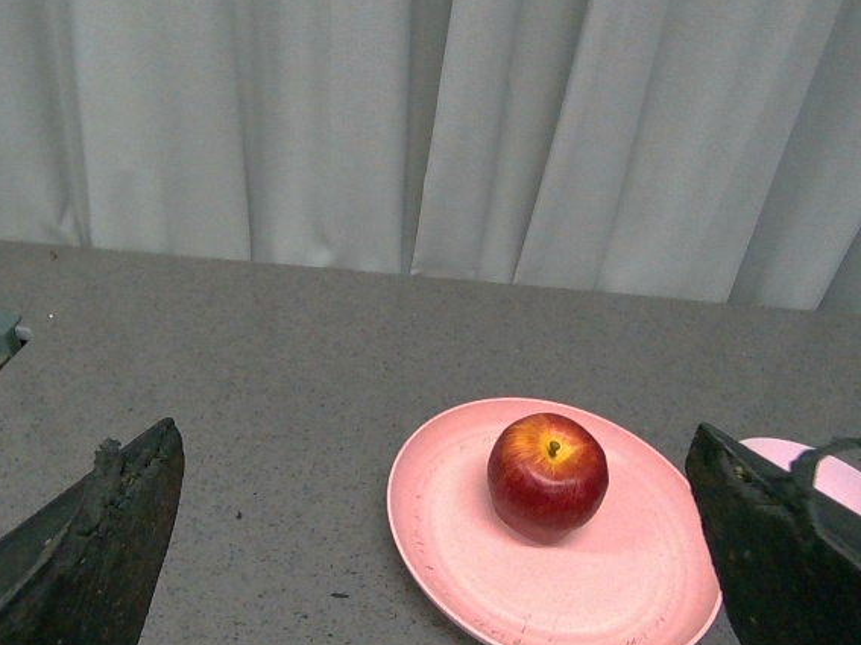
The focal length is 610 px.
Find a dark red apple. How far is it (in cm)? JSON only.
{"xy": [547, 472], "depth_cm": 39.1}
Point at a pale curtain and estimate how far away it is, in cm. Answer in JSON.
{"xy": [345, 110], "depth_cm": 64.9}
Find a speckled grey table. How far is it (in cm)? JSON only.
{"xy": [237, 352], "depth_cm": 59.8}
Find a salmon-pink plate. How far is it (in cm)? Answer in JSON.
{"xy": [476, 563], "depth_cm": 40.5}
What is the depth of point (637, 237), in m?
0.713
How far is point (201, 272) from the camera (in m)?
0.728
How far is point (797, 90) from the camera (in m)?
0.614
